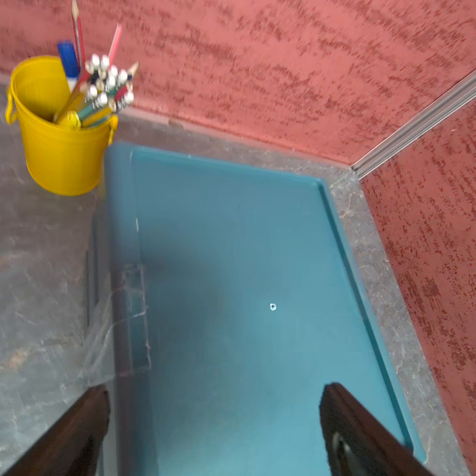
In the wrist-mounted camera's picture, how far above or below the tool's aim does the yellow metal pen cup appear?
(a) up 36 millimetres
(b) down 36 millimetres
(a)
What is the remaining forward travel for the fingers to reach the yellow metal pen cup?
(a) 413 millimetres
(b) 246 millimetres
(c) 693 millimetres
(b)
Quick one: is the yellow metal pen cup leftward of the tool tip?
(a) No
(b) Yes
(b)
